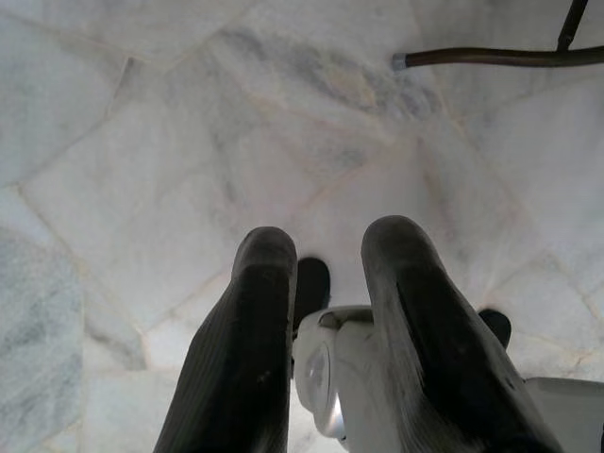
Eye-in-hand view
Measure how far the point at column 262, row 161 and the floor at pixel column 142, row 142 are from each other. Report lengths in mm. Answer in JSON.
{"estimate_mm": 200}

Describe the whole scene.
The view looks down past two dark gripper fingers onto a pale floor of irregular stone pieces with grey and tan veining. A brown tube with a greyish end cap enters at the upper right. Near the bottom there are whitish casing parts and two dark rounded shapes beside the fingers.

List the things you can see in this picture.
In view are two dark gripper fingers, a pale stone floor, a brown tubular bar, two dark rounded shapes and some whitish casing.

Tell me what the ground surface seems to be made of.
It seems to be made of irregular pieces of polished marble or a similar stone.

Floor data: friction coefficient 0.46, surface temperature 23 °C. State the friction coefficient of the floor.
The friction coefficient of the floor is 0.46.

